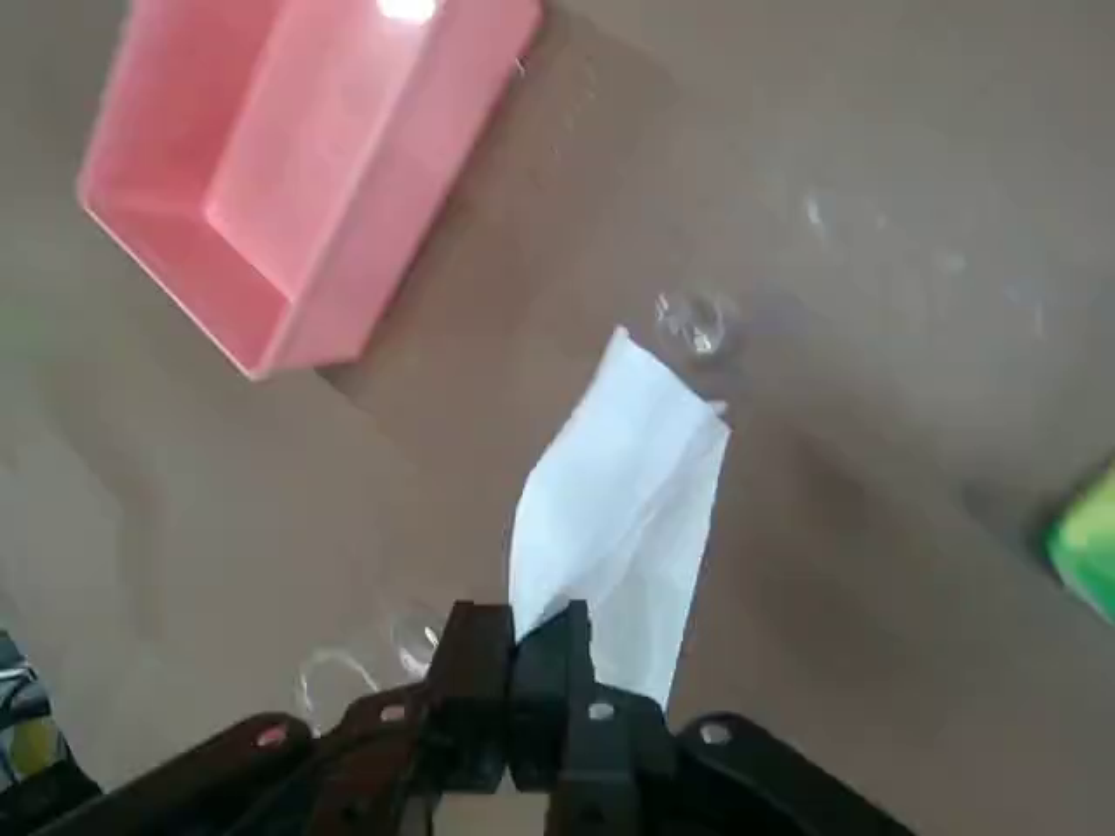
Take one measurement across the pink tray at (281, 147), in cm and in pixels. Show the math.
Real span ≈ 25.4 cm
Opposite edges: (123, 42), (434, 210)
Span in pixels = √((434 - 123)² + (210 - 42)²) = 353 px
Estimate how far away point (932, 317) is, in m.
0.37
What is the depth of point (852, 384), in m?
0.39
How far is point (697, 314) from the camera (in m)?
0.43
